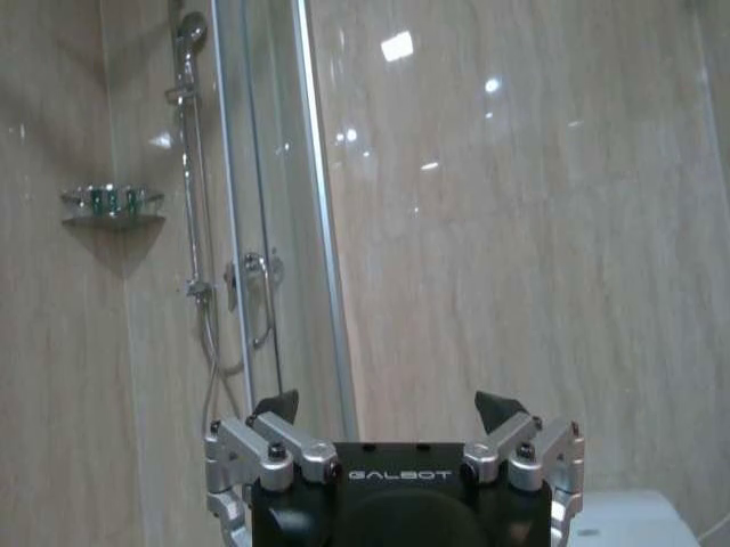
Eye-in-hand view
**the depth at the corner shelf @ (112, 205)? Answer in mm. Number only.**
1300

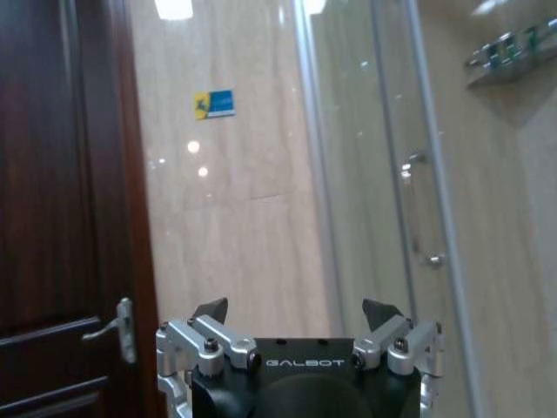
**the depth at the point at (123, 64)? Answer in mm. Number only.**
813

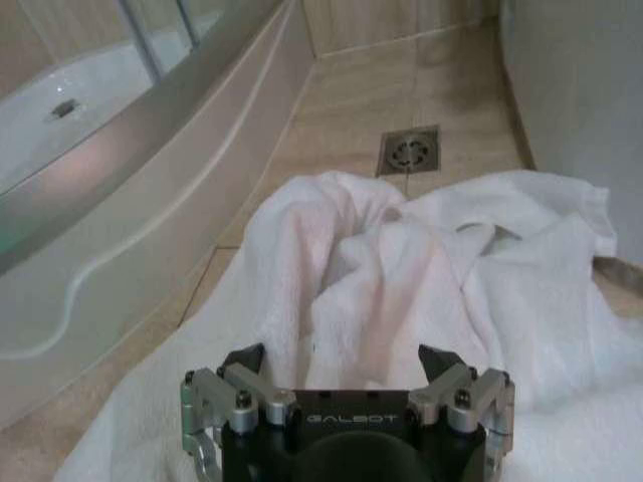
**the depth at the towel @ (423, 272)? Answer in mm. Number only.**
336

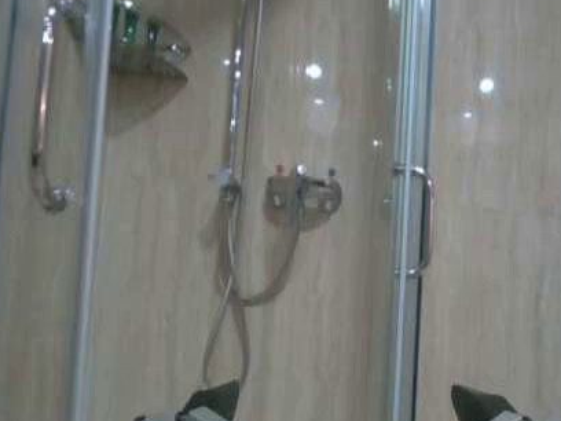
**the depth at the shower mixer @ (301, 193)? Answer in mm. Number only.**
1188

